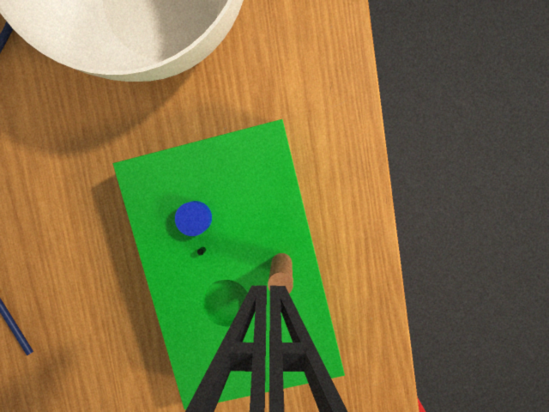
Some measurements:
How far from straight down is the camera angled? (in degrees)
6°.
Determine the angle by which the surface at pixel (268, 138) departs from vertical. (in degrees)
90°.
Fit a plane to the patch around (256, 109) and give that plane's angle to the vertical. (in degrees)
90°.
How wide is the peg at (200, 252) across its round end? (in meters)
0.005 m.
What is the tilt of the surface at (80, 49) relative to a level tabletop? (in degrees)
67°.
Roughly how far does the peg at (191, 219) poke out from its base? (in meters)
0.010 m.
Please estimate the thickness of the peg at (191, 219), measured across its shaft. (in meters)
0.024 m.
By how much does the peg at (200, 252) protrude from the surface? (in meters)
0.007 m.
